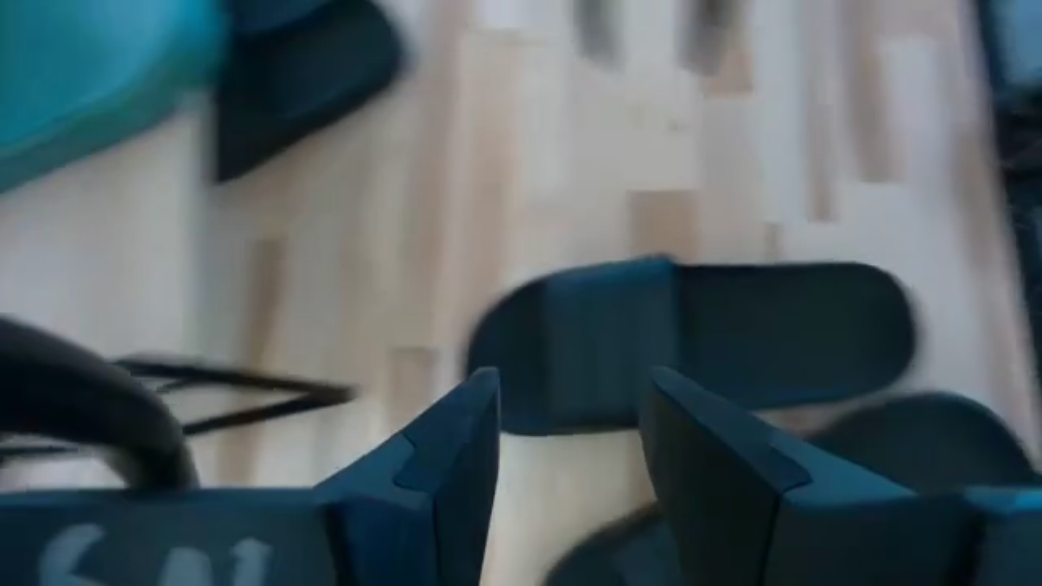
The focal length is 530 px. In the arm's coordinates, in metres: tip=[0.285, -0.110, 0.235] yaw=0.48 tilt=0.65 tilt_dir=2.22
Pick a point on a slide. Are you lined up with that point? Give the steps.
Slide: at (700, 339)
Spot straight below the gripper: (590, 432)
Offset right in the picture ≈ 0.068 m
Offset up in the picture ≈ 0.054 m
Picture right, in the arm's axes = (cos(yaw), sin(yaw)) = (cos(0.48), sin(0.48)) = (0.887, 0.462)
Picture up, in the arm's axes = (-sin(yaw), cos(yaw)) = (-0.462, 0.887)
Move = offset right × picture right + offset up × picture up = 0.068 × (0.887, 0.462) + 0.054 × (-0.462, 0.887) = (0.035, 0.079) m
Target = tip + move = (0.285, -0.110) + (0.035, 0.079) = (0.320, -0.031) m
Length of the move = √(0.035² + 0.079²) = 0.086 m
Lined up (within 0.02 m)? 0.086 ≥ 0.02, so no
